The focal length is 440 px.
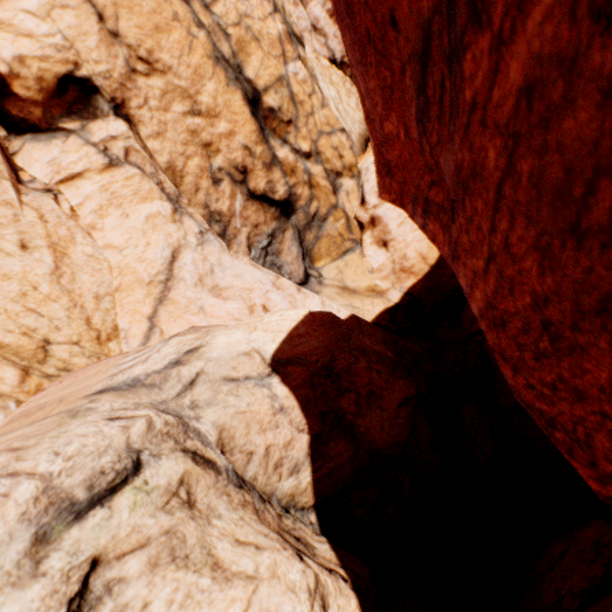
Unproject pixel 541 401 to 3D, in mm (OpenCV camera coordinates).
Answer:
(1509, 613, 2904)

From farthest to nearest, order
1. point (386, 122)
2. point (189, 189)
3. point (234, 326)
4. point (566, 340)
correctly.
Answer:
point (189, 189) → point (234, 326) → point (386, 122) → point (566, 340)

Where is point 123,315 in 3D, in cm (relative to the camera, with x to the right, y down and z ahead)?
(-529, 26, 1245)

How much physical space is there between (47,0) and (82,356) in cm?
1318

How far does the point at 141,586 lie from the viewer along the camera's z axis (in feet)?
17.5

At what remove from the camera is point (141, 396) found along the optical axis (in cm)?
708

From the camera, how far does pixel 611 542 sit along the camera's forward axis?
8970 mm

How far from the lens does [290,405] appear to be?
758 centimetres

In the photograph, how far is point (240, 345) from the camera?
25.7 ft

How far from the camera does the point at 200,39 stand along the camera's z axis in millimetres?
18559

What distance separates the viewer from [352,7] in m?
3.24

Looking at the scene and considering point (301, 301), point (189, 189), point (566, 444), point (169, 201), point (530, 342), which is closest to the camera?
point (530, 342)

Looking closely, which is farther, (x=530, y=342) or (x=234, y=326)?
(x=234, y=326)

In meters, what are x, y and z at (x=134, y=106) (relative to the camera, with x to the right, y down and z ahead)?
(-6.64, -7.74, 16.48)

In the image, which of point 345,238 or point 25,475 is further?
point 345,238

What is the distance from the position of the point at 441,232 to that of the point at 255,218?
1720 cm

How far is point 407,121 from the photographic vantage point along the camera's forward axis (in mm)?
3613

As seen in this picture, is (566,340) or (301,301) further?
(301,301)

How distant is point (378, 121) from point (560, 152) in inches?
108

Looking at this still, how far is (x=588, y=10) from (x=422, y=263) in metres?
21.5

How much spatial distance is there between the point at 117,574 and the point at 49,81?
15689 mm

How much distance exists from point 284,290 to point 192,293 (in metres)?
2.93

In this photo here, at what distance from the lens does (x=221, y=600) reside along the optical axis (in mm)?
5282
